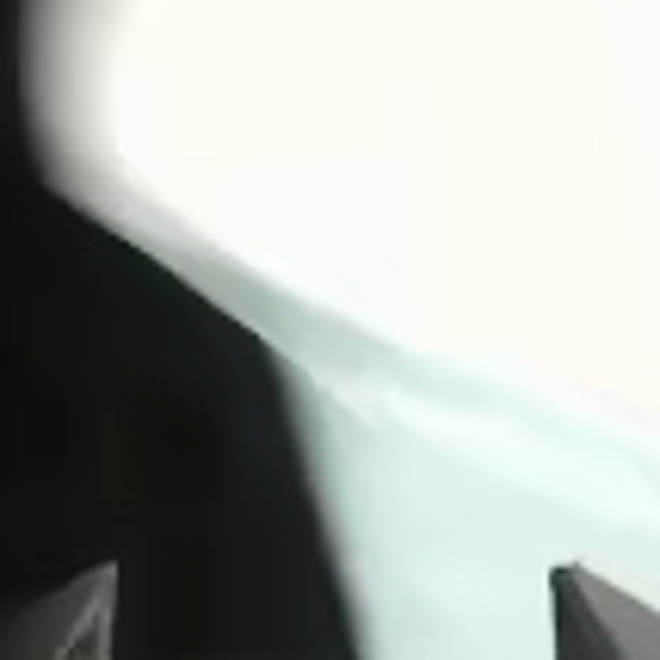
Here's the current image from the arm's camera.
point <330, 348> depth value: 0.384 m
point <576, 428> depth value: 0.396 m
dist point <286, 558> to point <89, 527>: 0.056 m
point <373, 262> distance to camera: 0.378 m
